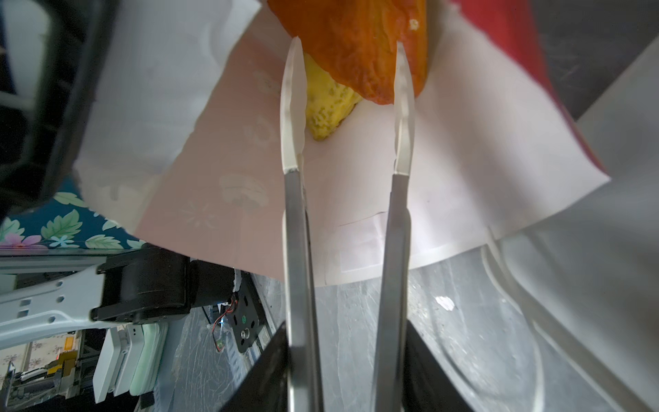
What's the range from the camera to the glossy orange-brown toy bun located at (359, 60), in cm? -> Approx. 15.8 centimeters
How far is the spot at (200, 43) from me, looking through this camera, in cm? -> Approx. 7.1 centimeters
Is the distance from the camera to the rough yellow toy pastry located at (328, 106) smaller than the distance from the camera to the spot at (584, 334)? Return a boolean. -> False
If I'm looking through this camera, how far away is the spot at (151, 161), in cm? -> Approx. 10.2 centimeters
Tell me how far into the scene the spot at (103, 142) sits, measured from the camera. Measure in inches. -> Approx. 3.3 inches
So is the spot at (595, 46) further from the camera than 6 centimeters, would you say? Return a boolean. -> True
